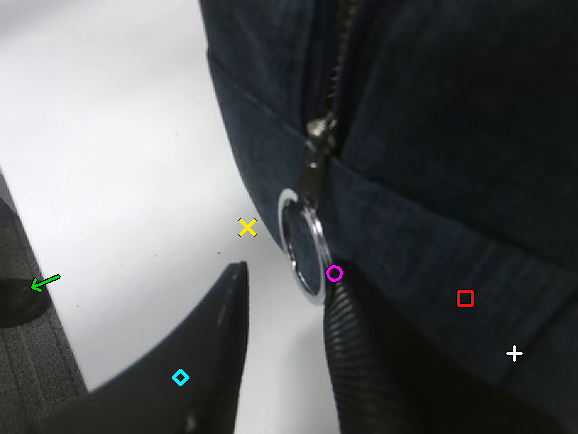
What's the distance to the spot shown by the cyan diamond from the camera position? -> It's about 2.7in away.
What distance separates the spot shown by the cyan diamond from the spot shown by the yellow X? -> Just about 5.8in.
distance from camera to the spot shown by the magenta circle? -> The camera is 4.3in from the spot shown by the magenta circle.
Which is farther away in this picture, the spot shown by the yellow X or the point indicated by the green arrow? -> It's the point indicated by the green arrow.
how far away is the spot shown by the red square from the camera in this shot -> It's 3.9in away.
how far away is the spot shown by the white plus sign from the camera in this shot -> About 4.0in.
